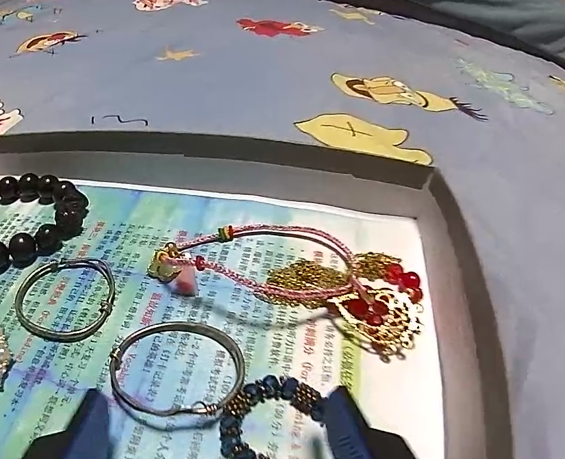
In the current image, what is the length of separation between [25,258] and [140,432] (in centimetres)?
10.9

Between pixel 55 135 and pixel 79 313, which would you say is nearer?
pixel 79 313

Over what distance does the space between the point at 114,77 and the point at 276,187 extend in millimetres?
269

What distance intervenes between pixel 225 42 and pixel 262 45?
4.8cm

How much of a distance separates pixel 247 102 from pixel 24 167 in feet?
0.611

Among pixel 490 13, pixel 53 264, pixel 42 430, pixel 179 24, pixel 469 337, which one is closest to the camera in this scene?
pixel 42 430

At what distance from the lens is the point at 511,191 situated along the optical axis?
0.277 m

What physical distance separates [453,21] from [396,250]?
0.902m

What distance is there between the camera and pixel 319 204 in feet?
0.744

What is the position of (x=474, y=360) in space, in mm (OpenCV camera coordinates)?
(70, 43, 135)

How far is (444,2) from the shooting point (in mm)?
847

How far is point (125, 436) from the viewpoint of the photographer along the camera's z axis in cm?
12.1

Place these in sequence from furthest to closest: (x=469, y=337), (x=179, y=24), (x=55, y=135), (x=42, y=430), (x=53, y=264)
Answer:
(x=179, y=24)
(x=55, y=135)
(x=53, y=264)
(x=469, y=337)
(x=42, y=430)

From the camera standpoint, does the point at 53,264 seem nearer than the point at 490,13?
Yes

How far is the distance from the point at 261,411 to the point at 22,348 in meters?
0.100

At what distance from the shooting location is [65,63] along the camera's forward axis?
1.416 feet

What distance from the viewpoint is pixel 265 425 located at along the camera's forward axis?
13.1 centimetres

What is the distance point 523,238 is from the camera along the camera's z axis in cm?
23.3

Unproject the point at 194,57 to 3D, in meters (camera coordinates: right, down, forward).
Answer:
(-0.092, -0.198, 0.445)

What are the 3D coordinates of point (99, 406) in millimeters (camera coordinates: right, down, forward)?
(-49, 48, 100)

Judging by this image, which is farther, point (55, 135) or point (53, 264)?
point (55, 135)

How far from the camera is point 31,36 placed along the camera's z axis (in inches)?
21.82

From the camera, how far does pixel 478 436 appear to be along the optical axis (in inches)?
4.48
